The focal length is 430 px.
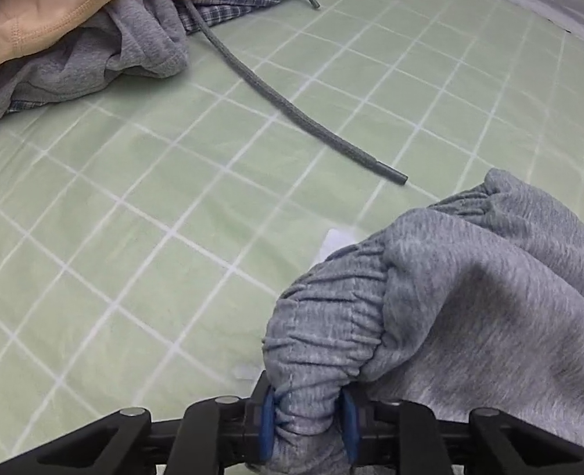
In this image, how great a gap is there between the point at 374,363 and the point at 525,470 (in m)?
0.062

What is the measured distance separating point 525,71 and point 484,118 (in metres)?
0.090

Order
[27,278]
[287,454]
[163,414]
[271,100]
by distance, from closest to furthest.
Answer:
[287,454] < [163,414] < [27,278] < [271,100]

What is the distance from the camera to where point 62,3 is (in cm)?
22.1

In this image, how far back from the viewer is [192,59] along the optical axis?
0.285m

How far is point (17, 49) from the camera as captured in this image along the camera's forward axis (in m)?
0.218

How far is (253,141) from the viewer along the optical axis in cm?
24.6

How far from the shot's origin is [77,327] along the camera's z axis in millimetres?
188

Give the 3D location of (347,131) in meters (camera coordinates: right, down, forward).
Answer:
(0.032, -0.063, 0.251)

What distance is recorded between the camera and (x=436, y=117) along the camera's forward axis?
10.32 inches

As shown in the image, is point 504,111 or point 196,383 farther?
point 504,111

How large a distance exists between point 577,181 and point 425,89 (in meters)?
0.122

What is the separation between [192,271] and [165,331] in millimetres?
31

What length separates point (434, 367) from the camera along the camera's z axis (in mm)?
134

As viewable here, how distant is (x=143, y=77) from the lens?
27.6 cm

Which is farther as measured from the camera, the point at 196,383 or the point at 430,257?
the point at 196,383

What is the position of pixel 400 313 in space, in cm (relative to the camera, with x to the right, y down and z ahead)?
(3.0, 2.1, 11.8)

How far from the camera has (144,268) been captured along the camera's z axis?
20.4 centimetres

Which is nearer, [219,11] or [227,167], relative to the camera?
[227,167]

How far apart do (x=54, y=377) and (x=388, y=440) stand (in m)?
0.161

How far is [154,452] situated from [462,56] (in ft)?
1.084

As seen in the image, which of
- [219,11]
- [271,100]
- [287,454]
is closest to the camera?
[287,454]

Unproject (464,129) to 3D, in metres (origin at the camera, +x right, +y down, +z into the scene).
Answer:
(0.110, -0.071, 0.258)
